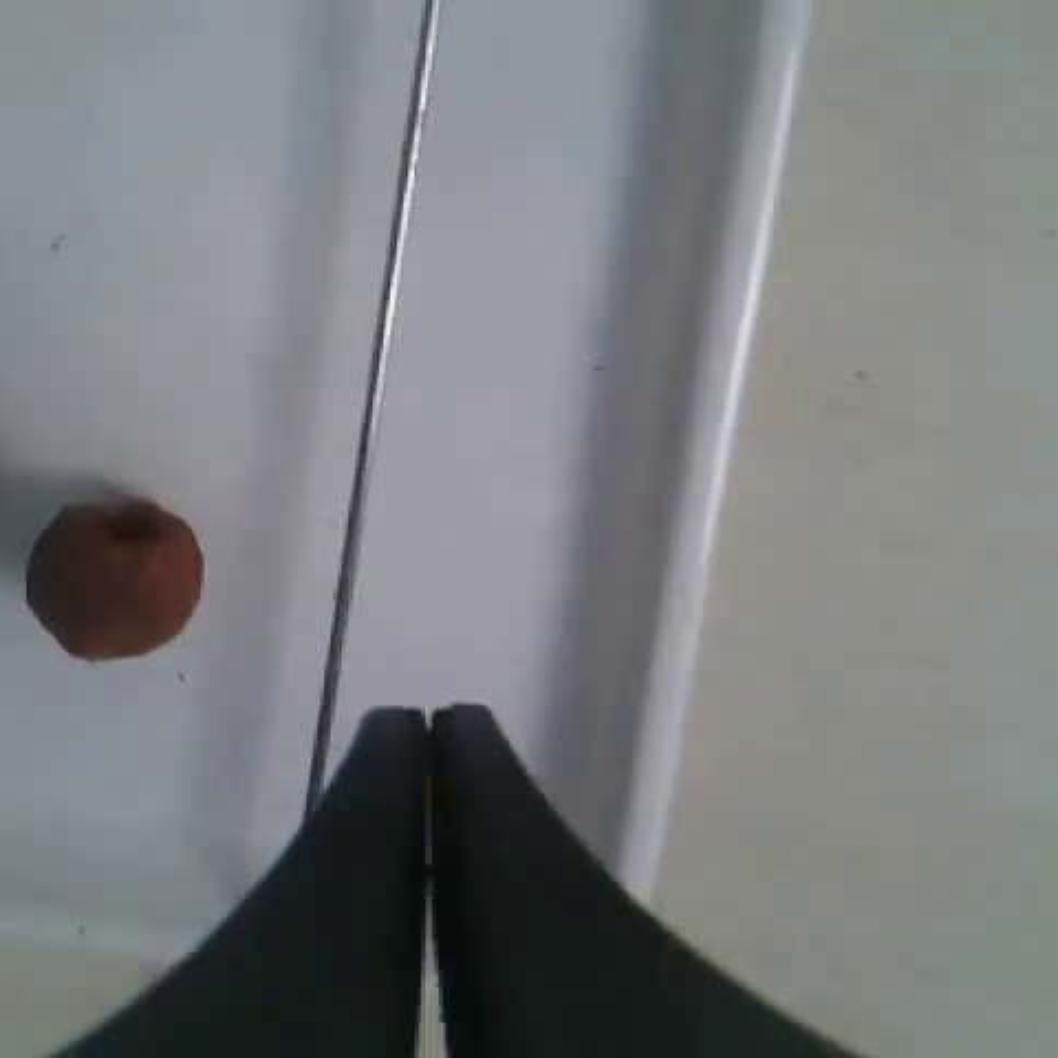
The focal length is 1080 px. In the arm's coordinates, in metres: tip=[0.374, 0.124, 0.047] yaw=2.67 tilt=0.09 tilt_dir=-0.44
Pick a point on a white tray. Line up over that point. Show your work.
White tray: pixel (95, 221)
Where the gripper would land: (454, 572)
Gap right in the image: about -0.056 m
Gap up in the image: about 0.052 m
Image right, in the arm's axes = (cos(yaw), sin(yaw)) = (cos(2.67), sin(2.67)) = (-0.891, 0.454)
Image up, in the arm's axes = (-sin(yaw), cos(yaw)) = (-0.454, -0.891)
Move = gap right * image right + gap up * image up = -0.056 * (-0.891, 0.454) + 0.052 * (-0.454, -0.891) = (0.026, -0.072) m
Goal = tip + move = (0.374, 0.124) + (0.026, -0.072) = (0.400, 0.052) m
Length of the move = sqrt(0.026^2 + (-0.072)^2) = 0.077 m
Lined up to begin with (within 0.02 m)? 0.077 >= 0.02, so no
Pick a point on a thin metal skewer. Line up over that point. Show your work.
Thin metal skewer: pixel (340, 638)
Where the gripper would land: (454, 572)
Gap right in the image: about -0.018 m
Gap up in the image: about -0.013 m
Image right, in the arm's axes = (cos(yaw), sin(yaw)) = (cos(2.67), sin(2.67)) = (-0.891, 0.454)
Image up, in the arm's axes = (-sin(yaw), cos(yaw)) = (-0.454, -0.891)
Move = gap right * image right + gap up * image up = -0.018 * (-0.891, 0.454) + (-0.013) * (-0.454, -0.891) = (0.022, 0.003) m
Goal = tip + move = (0.374, 0.124) + (0.022, 0.003) = (0.396, 0.127) m
Length of the move = sqrt(0.022^2 + 0.003^2) = 0.022 m
Lined up to begin with (within 0.02 m)? 0.022 >= 0.02, so no
